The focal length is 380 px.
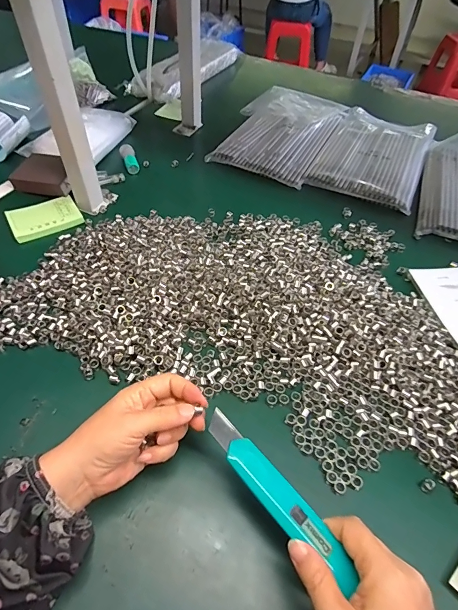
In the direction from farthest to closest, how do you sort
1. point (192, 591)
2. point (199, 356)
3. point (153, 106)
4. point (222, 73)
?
point (222, 73)
point (153, 106)
point (199, 356)
point (192, 591)

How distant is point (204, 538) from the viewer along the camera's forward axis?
1.010 ft

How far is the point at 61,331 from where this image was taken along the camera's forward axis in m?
0.430

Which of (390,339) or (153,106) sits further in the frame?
(153,106)

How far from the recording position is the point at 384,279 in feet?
1.664

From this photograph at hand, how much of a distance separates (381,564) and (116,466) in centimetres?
19.6

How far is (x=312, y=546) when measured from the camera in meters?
0.254

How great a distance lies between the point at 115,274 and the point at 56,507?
277 millimetres

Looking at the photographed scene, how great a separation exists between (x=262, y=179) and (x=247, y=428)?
469mm

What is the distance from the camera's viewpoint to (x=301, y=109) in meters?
0.813

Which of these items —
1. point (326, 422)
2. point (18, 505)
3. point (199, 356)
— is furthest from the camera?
point (199, 356)

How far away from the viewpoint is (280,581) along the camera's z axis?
0.292 meters

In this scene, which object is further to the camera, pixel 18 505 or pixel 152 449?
pixel 152 449

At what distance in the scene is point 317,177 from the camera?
2.192 feet

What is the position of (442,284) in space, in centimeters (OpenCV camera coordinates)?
(28.4, -2.8, 50.1)

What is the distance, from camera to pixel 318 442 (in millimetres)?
357

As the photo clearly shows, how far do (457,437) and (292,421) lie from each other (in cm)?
16.0

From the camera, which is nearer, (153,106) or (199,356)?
(199,356)

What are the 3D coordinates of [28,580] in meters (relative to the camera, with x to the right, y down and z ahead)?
(-0.139, 0.192, 0.261)

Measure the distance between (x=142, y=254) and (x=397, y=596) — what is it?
0.419m

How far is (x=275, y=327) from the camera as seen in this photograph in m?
0.429

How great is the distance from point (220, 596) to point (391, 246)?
48.2 cm

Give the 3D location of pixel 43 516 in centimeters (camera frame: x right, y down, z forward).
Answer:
(-13.2, 15.1, 26.8)
